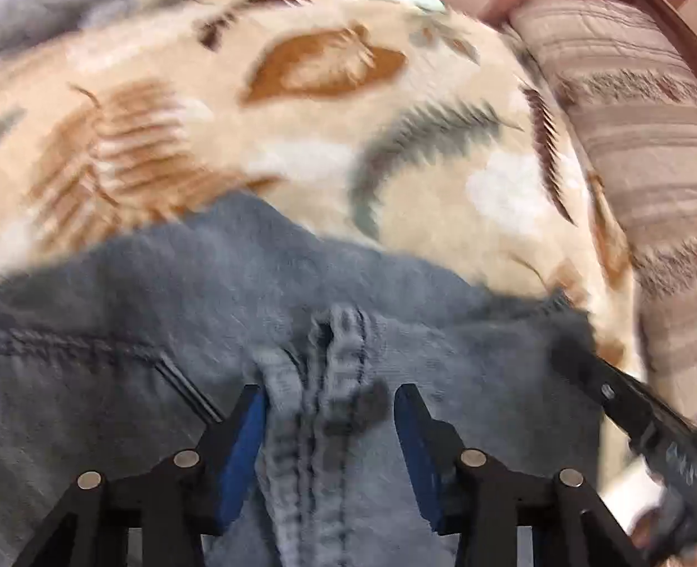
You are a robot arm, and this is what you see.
Find a leaf-patterned blanket and give the pixel.
x=289, y=121
What's the depth of the grey pants seen at x=135, y=330 in this frame? Answer in a sentence.
The grey pants seen at x=135, y=330 appear at a camera distance of 116 millimetres.
How far off is the spot at pixel x=491, y=286 from whoever took this picture? Answer in a sentence.
In this image, the depth of the spot at pixel x=491, y=286 is roughly 223 millimetres.
Is the spot at pixel x=613, y=178 nearer the camera than the spot at pixel x=270, y=91, or is it the reverse? Answer in a sentence.
Between the spot at pixel x=613, y=178 and the spot at pixel x=270, y=91, the one that comes first in depth is the spot at pixel x=270, y=91.
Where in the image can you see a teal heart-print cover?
The camera can't see the teal heart-print cover from here.
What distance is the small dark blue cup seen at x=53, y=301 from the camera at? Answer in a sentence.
I don't see the small dark blue cup anywhere in the frame.
